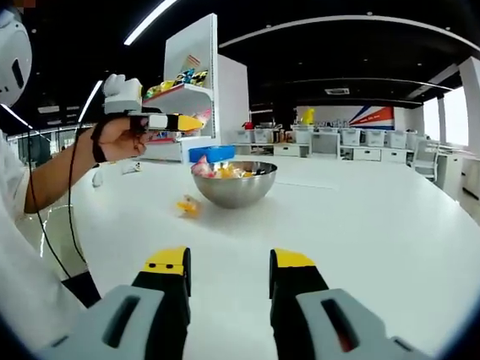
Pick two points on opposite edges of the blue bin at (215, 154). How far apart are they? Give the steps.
True size ≈ 30.9 cm
Edge pixels: (190, 156), (234, 152)
Size in the image = √((234 − 190)² + (156 − 152)²) = 44 px
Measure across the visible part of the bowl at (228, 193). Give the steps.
True size ≈ 15.7 cm
Edge pixels: (196, 185), (271, 185)
Size in the image = 271 − 196 = 75 px
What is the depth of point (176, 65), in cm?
152.1
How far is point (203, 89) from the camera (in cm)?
122.3
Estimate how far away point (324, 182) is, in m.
0.560
